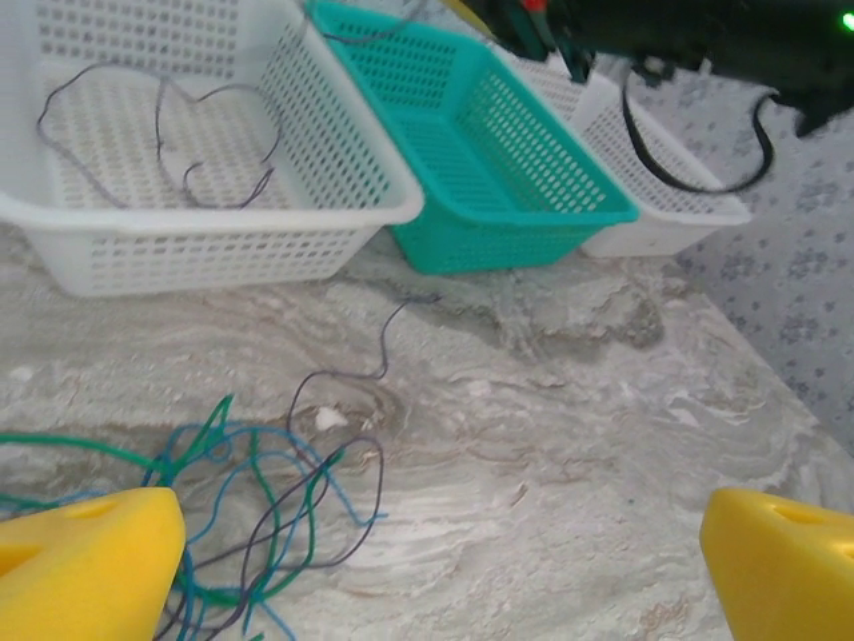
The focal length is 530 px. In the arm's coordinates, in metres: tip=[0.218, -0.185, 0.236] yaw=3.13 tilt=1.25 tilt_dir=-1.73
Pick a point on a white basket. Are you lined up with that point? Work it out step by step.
White basket: pixel (342, 183)
Where the gripper would land if it went straight down: below the picture
Offset right in the picture ≈ -0.019 m
Offset up in the picture ≈ 0.352 m
Picture right, in the arm's axes = (cos(yaw), sin(yaw)) = (cos(3.13), sin(3.13)) = (-1.000, 0.012)
Picture up, in the arm's axes = (-sin(yaw), cos(yaw)) = (-0.012, -1.000)
Move = offset right * picture right + offset up * picture up = -0.019 * (-1.000, 0.012) + 0.352 * (-0.012, -1.000) = (0.015, -0.352) m
New position = tip + move = (0.218, -0.185) + (0.015, -0.352) = (0.233, -0.537) m
Length of the move = sqrt(0.015^2 + (-0.352)^2) = 0.352 m
Lined up (within 0.02 m)? 0.352 >= 0.02, so no
